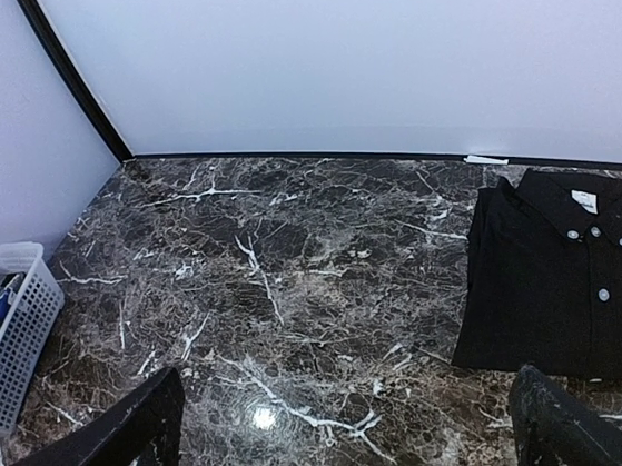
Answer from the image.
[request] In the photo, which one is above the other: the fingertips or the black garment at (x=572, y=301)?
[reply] The black garment at (x=572, y=301)
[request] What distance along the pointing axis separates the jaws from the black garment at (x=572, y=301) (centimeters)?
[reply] Approx. 16.8cm
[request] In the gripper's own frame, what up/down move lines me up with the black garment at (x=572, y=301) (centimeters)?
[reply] 12.6cm down
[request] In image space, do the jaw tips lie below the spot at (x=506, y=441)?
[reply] No
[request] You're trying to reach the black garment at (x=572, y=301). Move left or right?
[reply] Right
